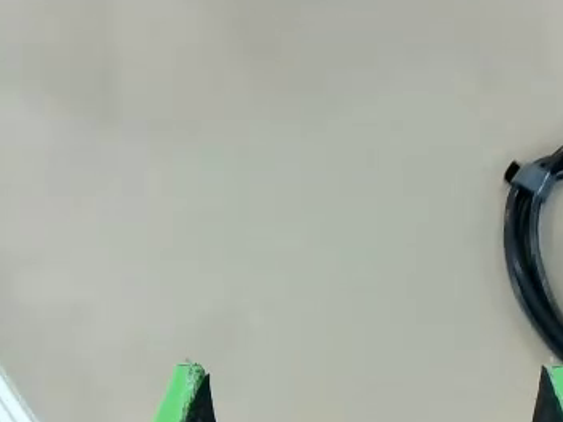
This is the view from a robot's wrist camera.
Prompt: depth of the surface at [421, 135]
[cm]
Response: 31.2

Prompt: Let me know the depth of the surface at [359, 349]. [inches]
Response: 12.7

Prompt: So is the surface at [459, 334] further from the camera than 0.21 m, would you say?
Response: yep

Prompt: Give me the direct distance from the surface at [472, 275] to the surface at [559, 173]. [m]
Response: 0.073

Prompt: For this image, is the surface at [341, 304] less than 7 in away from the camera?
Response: nope

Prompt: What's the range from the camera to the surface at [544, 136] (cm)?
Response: 28.6

